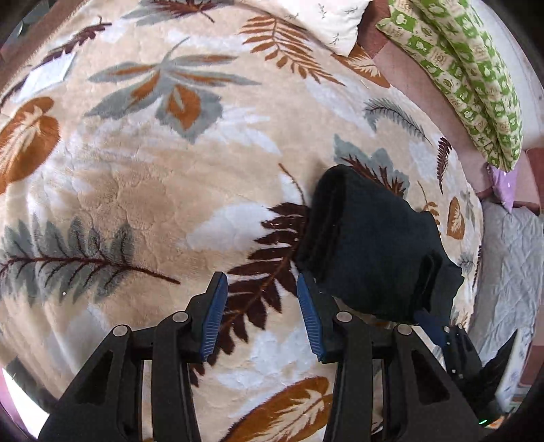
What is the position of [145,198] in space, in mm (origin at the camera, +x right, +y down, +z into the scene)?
(-81, -17, 130)

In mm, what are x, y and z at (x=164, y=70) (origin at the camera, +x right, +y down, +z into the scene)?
(-95, -149, 148)

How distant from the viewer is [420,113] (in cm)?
33.2

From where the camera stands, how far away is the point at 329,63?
0.780 feet

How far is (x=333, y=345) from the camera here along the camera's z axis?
0.209 ft

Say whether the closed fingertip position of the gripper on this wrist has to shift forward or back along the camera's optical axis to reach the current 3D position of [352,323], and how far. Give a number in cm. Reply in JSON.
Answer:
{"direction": "back", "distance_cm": 6.0}

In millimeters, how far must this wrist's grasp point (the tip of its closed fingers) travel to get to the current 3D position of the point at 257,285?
24

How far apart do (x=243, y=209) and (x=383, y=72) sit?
449 millimetres

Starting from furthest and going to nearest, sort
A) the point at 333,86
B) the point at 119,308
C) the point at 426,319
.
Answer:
1. the point at 333,86
2. the point at 426,319
3. the point at 119,308

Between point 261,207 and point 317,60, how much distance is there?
0.806 feet

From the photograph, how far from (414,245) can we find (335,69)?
10.63 inches

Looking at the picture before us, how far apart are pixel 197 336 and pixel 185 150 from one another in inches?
5.03

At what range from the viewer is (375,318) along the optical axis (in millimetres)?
193

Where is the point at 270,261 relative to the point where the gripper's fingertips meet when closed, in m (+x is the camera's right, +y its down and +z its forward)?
(0.007, -0.005, 0.027)

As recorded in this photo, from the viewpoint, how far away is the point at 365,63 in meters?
0.276

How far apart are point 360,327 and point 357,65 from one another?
0.406 metres

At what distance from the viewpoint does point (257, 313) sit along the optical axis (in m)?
0.147

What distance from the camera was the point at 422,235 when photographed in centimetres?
21.2

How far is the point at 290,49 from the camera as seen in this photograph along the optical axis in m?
0.211

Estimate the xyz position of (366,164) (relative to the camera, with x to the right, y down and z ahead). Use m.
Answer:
(0.125, -0.070, 0.222)

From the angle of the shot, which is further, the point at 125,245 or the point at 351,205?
the point at 351,205

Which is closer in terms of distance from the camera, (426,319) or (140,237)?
(140,237)

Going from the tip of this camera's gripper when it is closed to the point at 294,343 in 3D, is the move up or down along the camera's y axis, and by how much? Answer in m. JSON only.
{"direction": "down", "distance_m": 0.068}

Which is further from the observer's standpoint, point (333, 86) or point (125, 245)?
point (333, 86)

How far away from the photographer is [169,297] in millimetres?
125

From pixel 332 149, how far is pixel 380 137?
0.113 meters

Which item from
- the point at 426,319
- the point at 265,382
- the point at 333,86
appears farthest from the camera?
the point at 333,86
